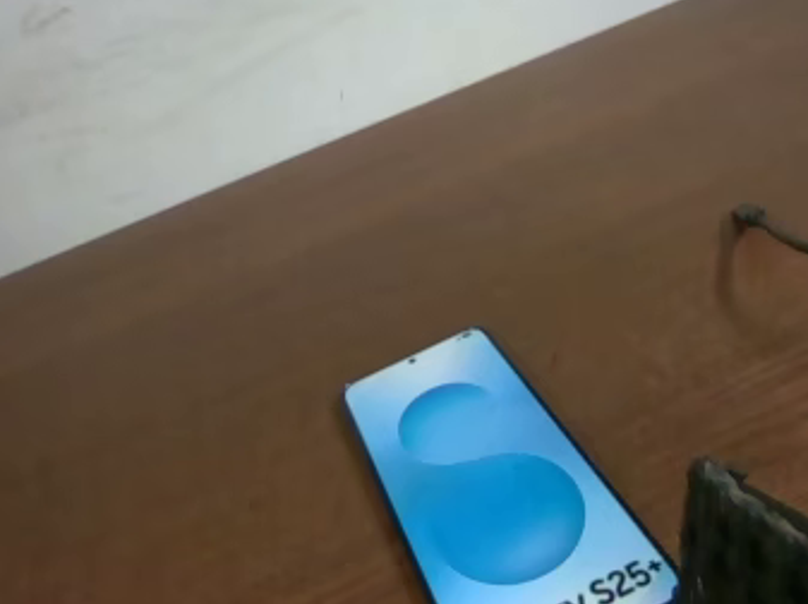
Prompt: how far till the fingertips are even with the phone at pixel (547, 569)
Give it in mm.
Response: Roughly 111mm.

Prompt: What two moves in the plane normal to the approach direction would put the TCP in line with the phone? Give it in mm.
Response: Move the gripper 73mm right and 141mm down.

